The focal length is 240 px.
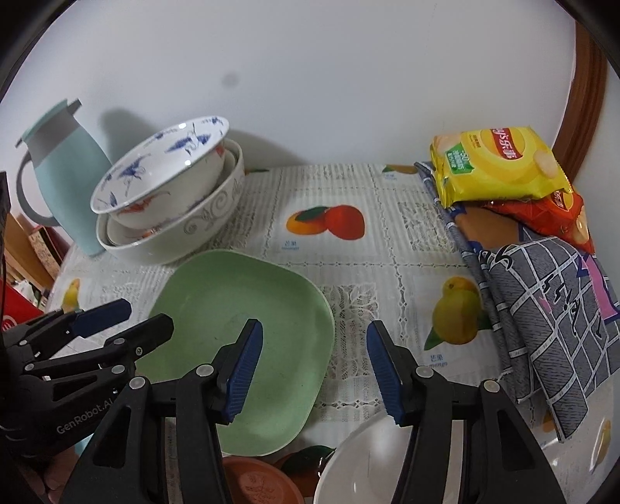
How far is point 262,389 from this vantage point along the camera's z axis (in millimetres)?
159

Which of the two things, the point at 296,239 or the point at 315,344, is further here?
the point at 296,239

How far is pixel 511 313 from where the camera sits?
5.60 inches

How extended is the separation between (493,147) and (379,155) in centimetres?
16.9

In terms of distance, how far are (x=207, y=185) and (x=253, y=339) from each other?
0.168m

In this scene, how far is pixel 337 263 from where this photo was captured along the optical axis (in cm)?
22.0

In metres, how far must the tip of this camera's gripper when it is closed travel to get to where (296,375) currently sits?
0.061

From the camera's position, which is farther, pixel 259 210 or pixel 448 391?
pixel 259 210

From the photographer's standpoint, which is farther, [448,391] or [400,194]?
[400,194]

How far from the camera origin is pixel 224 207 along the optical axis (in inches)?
8.15

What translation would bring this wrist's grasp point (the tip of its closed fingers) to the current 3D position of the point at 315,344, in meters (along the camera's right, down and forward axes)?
(-0.001, 0.023, 0.041)

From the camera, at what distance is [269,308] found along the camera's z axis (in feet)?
0.614

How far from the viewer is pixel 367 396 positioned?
15.4cm

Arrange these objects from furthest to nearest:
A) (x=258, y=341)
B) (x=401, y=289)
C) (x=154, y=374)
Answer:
(x=401, y=289)
(x=154, y=374)
(x=258, y=341)

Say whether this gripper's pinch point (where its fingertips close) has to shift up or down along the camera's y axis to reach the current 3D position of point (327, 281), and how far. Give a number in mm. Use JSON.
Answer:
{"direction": "up", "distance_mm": 22}

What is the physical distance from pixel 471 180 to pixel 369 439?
0.252m

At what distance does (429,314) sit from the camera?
184 millimetres

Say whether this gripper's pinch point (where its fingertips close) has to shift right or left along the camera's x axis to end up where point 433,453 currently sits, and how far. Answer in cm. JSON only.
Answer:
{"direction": "right", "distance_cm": 2.9}

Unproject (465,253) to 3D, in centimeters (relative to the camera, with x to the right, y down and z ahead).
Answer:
(15.7, -1.1, 21.4)

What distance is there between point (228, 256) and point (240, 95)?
0.731 ft

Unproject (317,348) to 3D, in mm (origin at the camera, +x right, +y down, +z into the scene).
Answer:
(2, 60, 164)

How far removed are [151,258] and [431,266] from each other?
10.56 inches

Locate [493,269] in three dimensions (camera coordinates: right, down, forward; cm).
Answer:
(15.2, 0.4, 16.3)

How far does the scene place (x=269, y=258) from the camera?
8.86 inches

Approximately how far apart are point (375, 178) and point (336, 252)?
13.9 cm

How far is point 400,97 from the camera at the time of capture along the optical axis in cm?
24.9

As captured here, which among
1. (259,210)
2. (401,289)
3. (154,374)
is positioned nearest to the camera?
(154,374)
